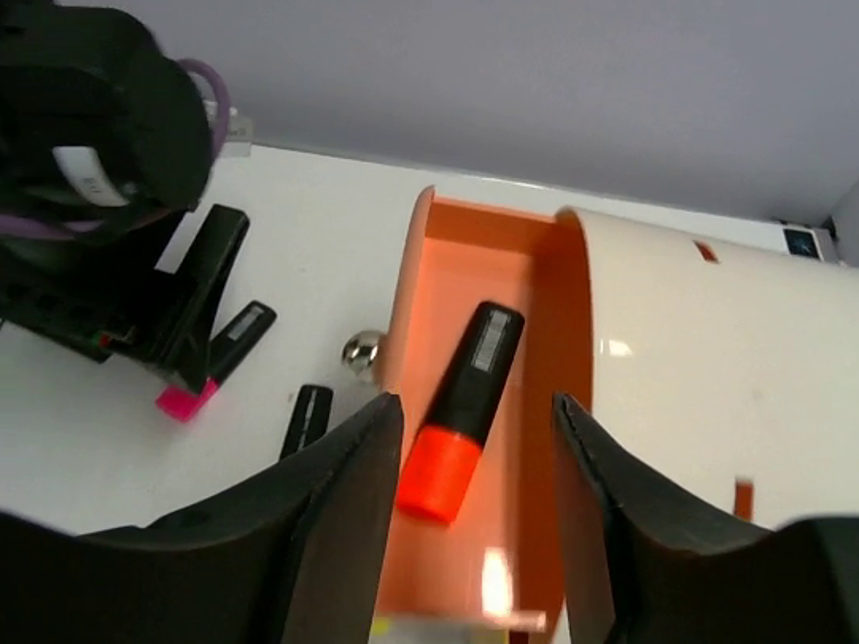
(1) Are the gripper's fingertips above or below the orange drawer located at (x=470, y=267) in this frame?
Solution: In the frame, the gripper's fingertips are below the orange drawer located at (x=470, y=267).
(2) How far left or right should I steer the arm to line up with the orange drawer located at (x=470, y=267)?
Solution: Estimate: 11 mm left.
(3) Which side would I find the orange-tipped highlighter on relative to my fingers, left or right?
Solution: The answer is left.
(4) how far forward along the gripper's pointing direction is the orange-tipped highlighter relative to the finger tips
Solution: I'd say 62 mm.
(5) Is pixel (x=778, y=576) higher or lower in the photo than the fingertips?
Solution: Pixel (x=778, y=576) is lower in the photo.
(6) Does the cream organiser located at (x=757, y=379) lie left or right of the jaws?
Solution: My answer: right.
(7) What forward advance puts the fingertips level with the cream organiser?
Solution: About 51 mm.
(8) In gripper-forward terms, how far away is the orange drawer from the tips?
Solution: 147 mm or so.
